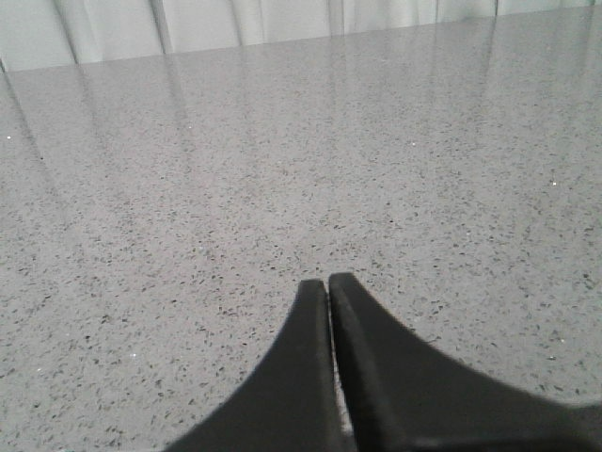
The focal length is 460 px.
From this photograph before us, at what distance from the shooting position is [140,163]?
1.225 ft

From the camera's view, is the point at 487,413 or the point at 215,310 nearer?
the point at 487,413

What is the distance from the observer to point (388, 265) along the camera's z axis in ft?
0.783

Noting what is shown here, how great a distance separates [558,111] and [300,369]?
389mm

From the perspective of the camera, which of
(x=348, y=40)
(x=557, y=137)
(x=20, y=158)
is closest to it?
(x=557, y=137)

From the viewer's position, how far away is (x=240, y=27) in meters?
0.685

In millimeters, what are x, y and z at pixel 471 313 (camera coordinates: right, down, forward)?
(80, 48, 206)

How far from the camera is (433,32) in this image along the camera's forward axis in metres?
0.646

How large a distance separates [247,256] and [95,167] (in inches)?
7.43

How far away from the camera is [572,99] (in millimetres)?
400

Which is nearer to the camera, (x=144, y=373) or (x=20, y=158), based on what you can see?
(x=144, y=373)

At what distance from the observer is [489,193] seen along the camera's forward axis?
286mm

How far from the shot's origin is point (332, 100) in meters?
0.457

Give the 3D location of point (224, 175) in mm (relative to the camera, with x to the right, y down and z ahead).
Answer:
(-48, -22, 341)

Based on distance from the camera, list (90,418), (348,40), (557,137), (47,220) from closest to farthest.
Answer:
(90,418)
(47,220)
(557,137)
(348,40)

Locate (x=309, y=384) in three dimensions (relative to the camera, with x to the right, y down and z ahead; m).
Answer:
(0.003, 0.026, 0.069)

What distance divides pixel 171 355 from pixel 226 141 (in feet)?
0.741

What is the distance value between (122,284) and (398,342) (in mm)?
198

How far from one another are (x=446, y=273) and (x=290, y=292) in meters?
0.077

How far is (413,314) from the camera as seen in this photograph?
0.209m

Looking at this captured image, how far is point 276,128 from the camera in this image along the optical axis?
0.409 m

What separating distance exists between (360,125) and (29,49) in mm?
528
